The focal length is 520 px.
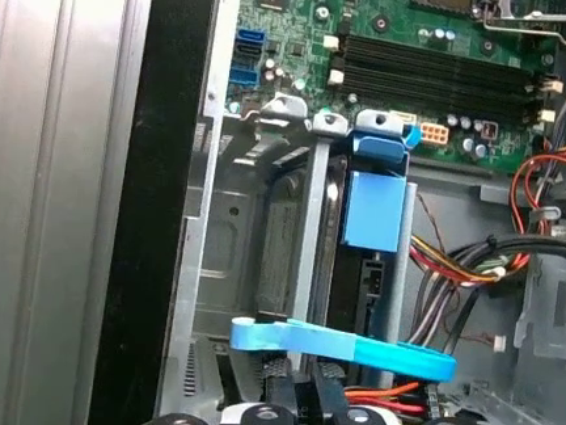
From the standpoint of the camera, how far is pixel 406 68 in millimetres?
331

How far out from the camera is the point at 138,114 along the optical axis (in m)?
0.153

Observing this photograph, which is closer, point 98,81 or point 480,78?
point 98,81

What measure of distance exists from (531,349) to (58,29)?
0.347m

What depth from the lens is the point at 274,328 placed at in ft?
0.516

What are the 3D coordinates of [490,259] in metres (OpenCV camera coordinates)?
(0.131, 0.029, 0.333)

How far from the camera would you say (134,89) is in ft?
1.060

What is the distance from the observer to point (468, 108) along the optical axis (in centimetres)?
34.0

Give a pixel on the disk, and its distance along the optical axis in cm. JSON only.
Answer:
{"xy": [376, 209], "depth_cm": 18.6}

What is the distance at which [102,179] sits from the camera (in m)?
0.321

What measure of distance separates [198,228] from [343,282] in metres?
0.058

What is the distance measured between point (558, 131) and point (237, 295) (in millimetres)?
240

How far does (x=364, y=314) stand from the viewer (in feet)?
0.624

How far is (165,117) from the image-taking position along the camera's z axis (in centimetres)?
15.4

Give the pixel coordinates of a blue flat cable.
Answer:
(346, 348)

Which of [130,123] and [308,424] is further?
[130,123]

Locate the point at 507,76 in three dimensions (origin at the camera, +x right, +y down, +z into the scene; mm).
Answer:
(148, -90, 344)

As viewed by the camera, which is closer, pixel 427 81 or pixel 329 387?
pixel 329 387

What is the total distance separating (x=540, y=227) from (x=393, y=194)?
0.625 ft
